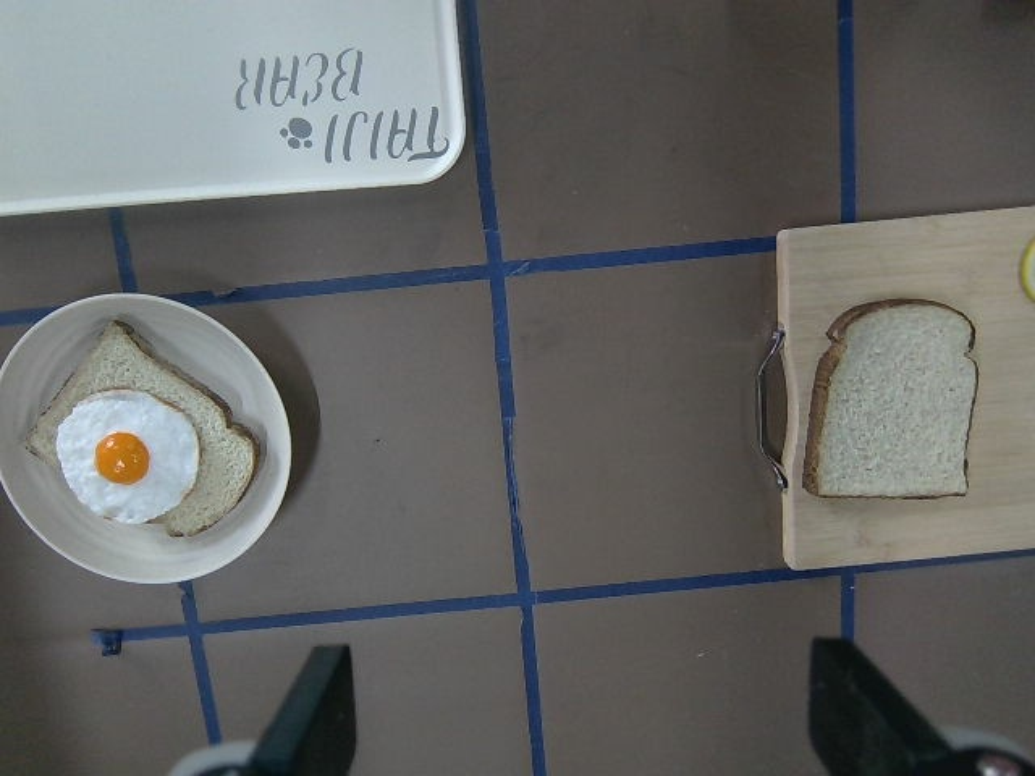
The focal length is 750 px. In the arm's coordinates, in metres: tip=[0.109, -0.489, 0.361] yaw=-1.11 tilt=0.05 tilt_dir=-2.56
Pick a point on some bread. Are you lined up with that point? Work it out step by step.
Bread: at (896, 375)
Going straight down, the gripper lands at: (536, 399)
Error right in the picture ≈ 0.237 m
Error up in the picture ≈ 0.016 m
Picture right, in the arm's axes = (cos(yaw), sin(yaw)) = (cos(-1.11), sin(-1.11)) = (0.445, -0.896)
Picture up, in the arm's axes = (-sin(yaw), cos(yaw)) = (0.896, 0.445)
Move = error right * picture right + error up * picture up = 0.237 * (0.445, -0.896) + 0.016 * (0.896, 0.445) = (0.120, -0.205) m
Goal = tip + move = (0.109, -0.489) + (0.120, -0.205) = (0.229, -0.694) m
Distance to move = sqrt(0.120^2 + (-0.205)^2) = 0.238 m
Lined up (within 0.02 m)? 0.238 >= 0.02, so no
